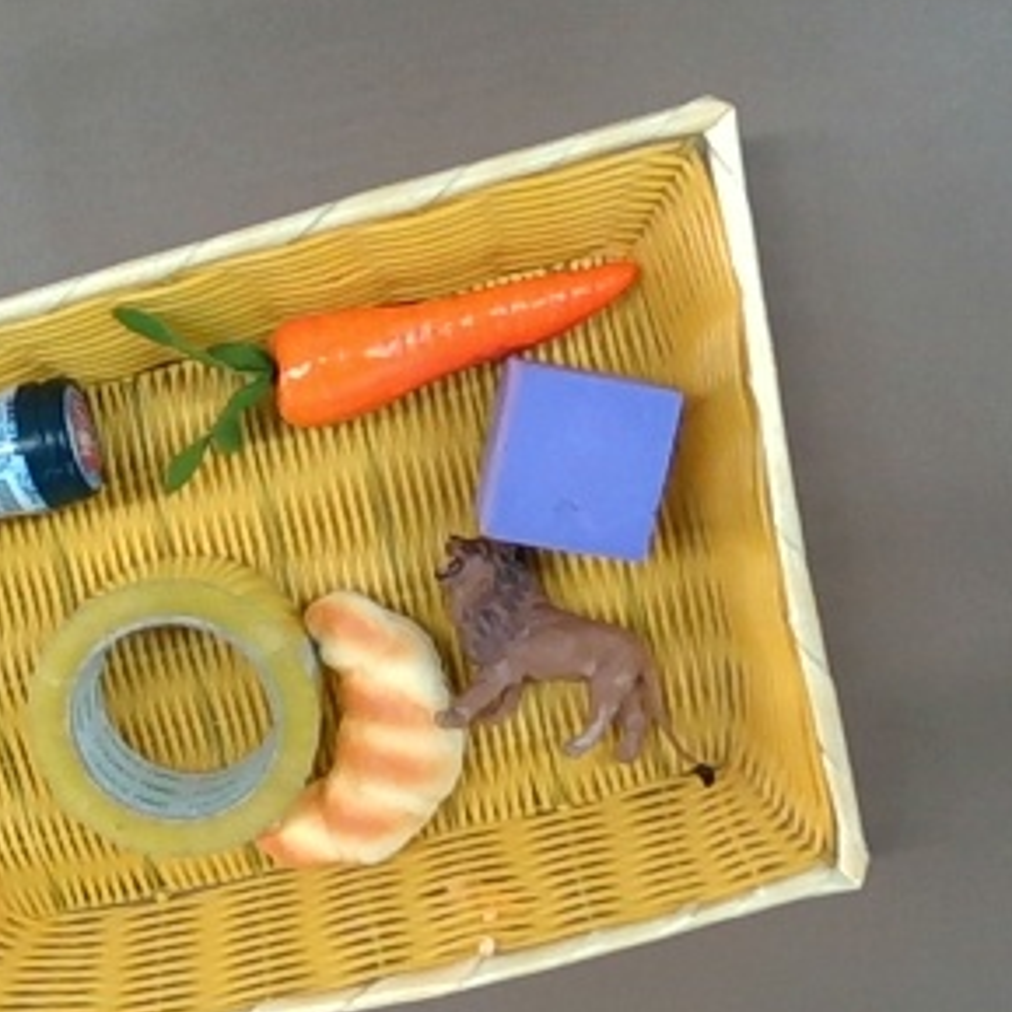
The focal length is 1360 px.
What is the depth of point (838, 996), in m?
0.587
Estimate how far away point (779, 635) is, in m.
0.498
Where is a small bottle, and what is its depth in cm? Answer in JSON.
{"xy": [19, 453], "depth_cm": 49.5}
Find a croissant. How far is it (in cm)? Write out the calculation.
Pixel: (400, 761)
Edges: (347, 859), (399, 615)
Apparent size = sqrt((399 - 347)^2 + (859 - 615)^2) = 249 px
Real size ≈ 10.1 cm
Depth = focal length * real size / apparent size = 1360 * 10.1 / 249 = 55.2 cm
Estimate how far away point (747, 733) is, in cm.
54.6
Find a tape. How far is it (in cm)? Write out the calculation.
Pixel: (152, 807)
Edges: (35, 763), (317, 669)
Apparent size = sqrt((317 - 35)^2 + (763 - 669)^2) = 297 px
Real size ≈ 11.5 cm
Depth = focal length * real size / apparent size = 1360 * 11.5 / 297 = 52.7 cm
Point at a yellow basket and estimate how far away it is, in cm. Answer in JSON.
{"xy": [26, 943], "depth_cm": 58.4}
